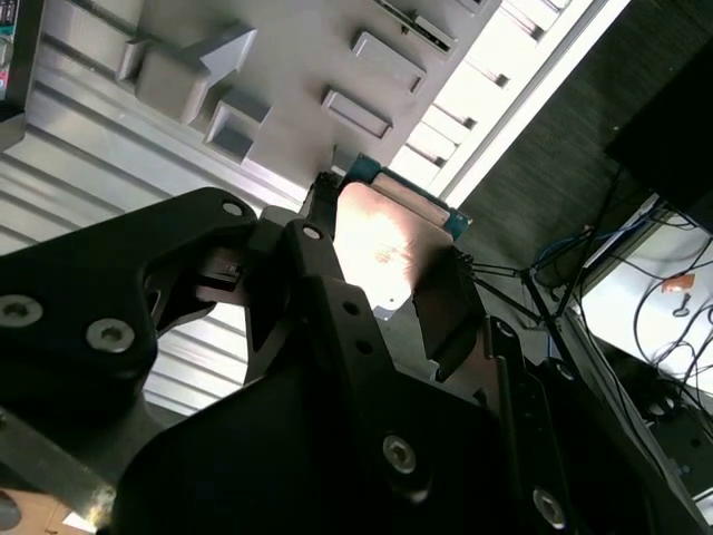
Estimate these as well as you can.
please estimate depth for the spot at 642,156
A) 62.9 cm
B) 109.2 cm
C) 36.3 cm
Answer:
B
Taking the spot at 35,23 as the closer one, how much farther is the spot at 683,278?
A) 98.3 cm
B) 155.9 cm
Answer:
A
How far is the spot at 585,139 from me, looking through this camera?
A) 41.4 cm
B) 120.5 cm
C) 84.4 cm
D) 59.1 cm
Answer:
B
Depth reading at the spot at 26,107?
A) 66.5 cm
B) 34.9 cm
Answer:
B
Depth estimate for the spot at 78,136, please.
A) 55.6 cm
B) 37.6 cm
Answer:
B
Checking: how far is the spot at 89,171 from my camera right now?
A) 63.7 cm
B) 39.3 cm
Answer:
B
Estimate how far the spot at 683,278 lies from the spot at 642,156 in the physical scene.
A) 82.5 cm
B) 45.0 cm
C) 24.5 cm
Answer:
B
